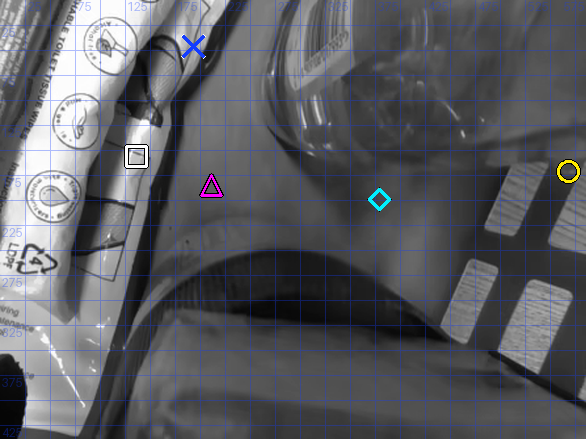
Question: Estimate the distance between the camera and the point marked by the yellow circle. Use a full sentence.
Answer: Seen from the camera, the point marked by the yellow circle lies at a depth of 12.8 cm.

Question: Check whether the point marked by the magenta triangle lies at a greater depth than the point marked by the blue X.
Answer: yes

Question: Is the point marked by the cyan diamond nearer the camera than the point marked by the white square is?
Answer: no

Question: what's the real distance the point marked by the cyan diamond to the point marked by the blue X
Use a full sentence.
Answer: A straight line from the point marked by the cyan diamond to the point marked by the blue X would be 8.1 cm long.

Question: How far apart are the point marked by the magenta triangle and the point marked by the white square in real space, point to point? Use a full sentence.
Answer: The distance separating the point marked by the magenta triangle and the point marked by the white square is roughly 3.1 cm.

